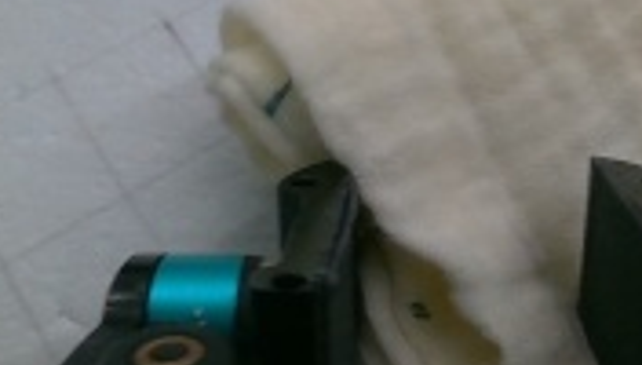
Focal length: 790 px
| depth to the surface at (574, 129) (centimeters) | 9.9 |
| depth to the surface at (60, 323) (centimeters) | 11.3 |
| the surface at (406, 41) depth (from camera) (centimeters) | 9.7 |
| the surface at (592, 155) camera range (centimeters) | 9.9 |
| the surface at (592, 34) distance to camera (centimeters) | 10.3 |
